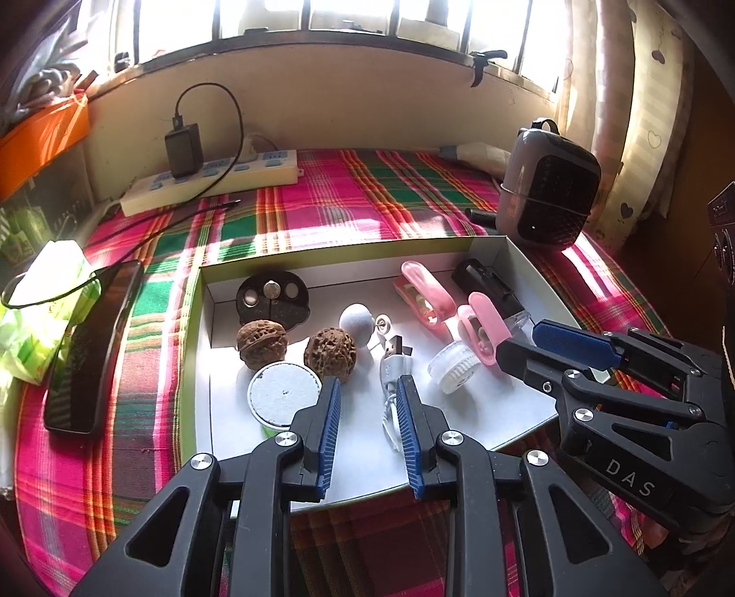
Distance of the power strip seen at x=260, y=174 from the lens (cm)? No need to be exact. 30 centimetres.
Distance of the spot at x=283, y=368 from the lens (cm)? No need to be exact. 12 centimetres.
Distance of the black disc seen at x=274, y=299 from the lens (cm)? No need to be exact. 16 centimetres.
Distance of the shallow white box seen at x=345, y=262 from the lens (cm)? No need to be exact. 19 centimetres.
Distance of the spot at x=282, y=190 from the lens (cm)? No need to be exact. 30 centimetres.
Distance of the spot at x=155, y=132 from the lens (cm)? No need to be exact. 28 centimetres.
